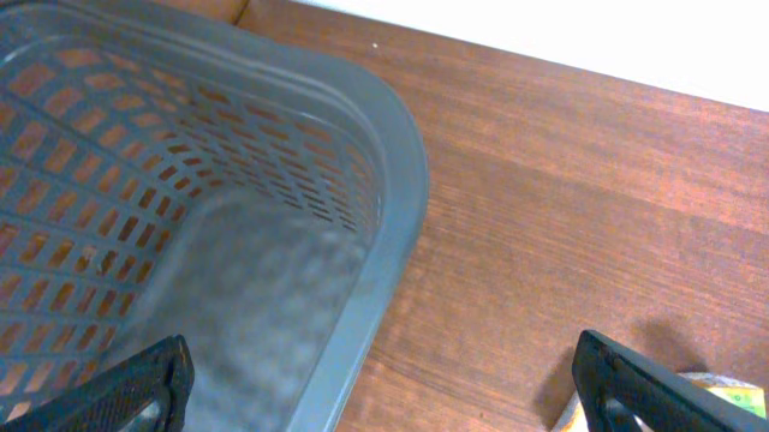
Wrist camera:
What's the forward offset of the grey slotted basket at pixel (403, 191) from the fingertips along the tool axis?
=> Approx. 3.0 in.
